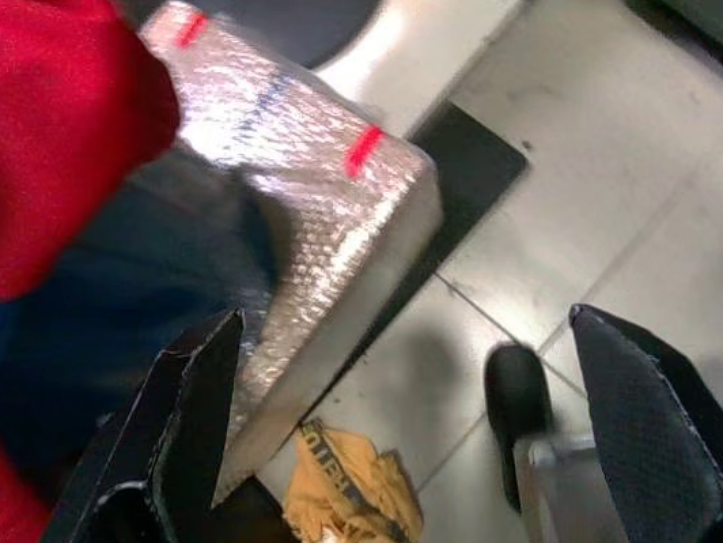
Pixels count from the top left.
Find the silver bubble-wrapped box and give the pixel. If it isn't there, say N/A.
(x=291, y=163)
59 inches — is the floor tiles at (x=552, y=203) closer than that to the camera? If it isn't there, say N/A.
Yes.
For this image, determine the depth of the spot at pixel (x=507, y=106). (Unit: inches) Just the number.
27.3
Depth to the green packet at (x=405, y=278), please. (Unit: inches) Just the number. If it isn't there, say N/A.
N/A
Is the gap between the camera and the small yellow-brown garment smaller than 60 inches? If it isn't there, say N/A.
Yes.
depth from camera for the spot at pixel (x=465, y=275)
(Unit: inches) Just the number.
27.0
